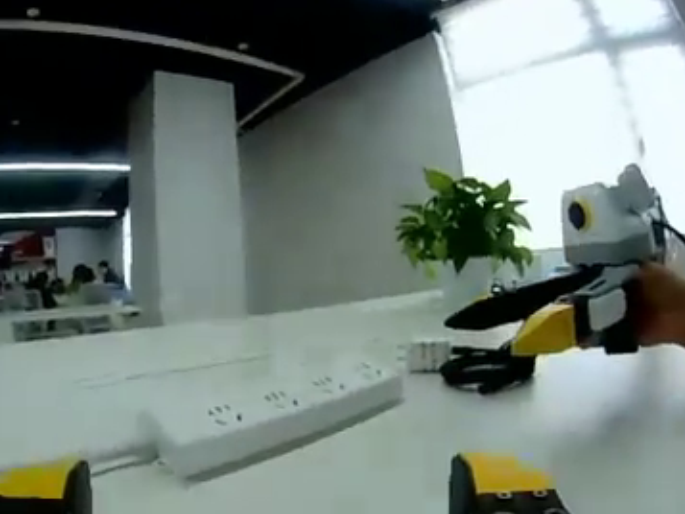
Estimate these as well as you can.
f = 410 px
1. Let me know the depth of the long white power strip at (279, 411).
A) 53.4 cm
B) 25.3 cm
B
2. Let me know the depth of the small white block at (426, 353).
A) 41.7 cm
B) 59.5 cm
A
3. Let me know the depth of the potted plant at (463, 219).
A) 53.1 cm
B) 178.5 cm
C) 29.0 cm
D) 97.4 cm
D
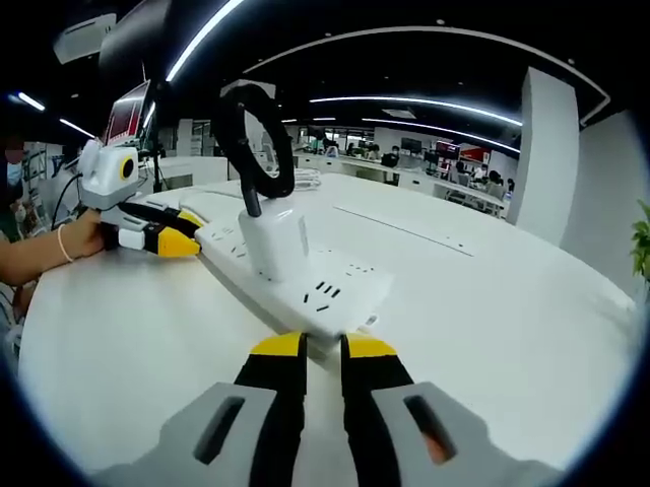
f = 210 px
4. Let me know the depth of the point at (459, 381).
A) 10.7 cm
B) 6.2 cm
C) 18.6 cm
A
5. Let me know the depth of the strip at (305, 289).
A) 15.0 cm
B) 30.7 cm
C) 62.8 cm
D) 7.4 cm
A
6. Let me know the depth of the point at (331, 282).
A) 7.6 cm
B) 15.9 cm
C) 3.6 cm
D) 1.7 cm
B
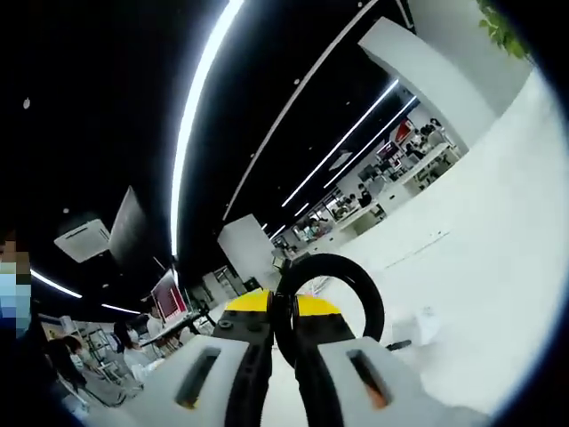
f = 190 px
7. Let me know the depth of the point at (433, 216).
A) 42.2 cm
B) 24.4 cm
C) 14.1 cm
A
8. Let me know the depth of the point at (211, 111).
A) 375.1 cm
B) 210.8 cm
B
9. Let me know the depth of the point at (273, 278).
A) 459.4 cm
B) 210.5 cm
A
